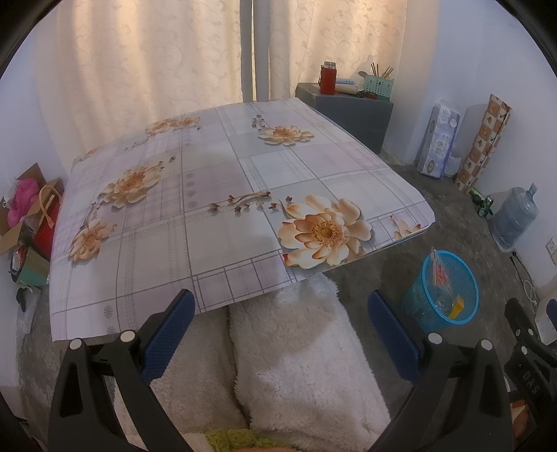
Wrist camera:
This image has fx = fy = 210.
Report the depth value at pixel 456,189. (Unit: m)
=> 1.121
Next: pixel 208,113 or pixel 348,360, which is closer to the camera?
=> pixel 348,360
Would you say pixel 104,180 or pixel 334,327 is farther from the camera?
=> pixel 104,180
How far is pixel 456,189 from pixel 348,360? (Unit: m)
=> 1.615
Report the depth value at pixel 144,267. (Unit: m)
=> 0.203
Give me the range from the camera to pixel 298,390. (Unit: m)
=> 0.150
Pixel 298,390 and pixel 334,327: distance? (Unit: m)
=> 0.071
